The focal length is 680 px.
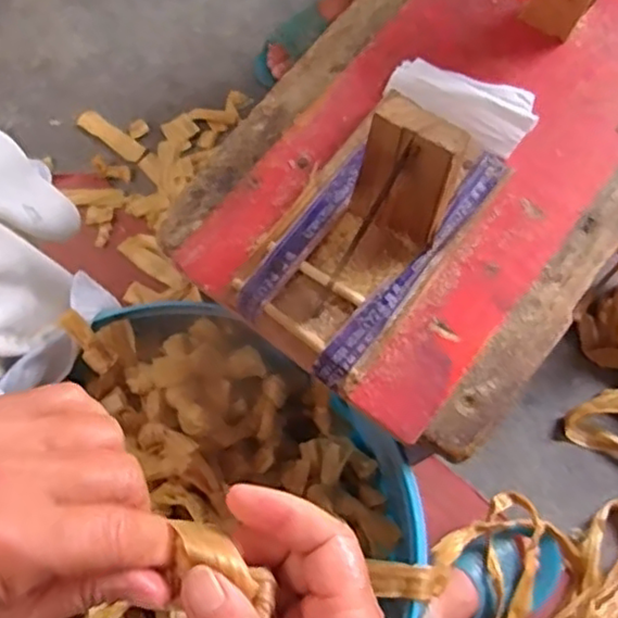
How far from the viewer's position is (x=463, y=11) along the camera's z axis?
0.443 metres

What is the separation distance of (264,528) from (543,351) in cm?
20.6

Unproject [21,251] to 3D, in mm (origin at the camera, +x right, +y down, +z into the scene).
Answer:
(-187, -37, 434)

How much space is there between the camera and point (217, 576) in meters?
0.250

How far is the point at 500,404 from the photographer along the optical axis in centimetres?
37.8

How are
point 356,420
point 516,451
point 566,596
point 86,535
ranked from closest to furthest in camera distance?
point 86,535
point 356,420
point 566,596
point 516,451

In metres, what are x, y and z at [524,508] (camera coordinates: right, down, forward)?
(0.224, 0.209, 0.733)

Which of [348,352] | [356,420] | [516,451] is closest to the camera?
[348,352]

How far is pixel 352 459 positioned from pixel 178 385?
133 mm

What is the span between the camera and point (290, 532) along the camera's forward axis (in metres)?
0.258

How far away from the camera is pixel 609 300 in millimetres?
829

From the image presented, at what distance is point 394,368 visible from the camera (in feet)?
1.216

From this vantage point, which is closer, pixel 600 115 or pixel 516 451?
pixel 600 115

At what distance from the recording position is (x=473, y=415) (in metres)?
0.376

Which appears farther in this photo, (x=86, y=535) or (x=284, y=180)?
(x=284, y=180)

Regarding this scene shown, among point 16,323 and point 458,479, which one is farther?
point 458,479

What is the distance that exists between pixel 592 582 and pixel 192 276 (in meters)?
0.573

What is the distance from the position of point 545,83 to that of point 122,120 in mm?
634

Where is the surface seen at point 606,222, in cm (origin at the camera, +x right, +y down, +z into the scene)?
(17.7, -5.2, 41.6)

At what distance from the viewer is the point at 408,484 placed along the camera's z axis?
0.442 meters

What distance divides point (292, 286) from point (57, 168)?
2.106 ft

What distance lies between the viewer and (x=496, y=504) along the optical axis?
725 mm

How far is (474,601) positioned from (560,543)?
0.497ft
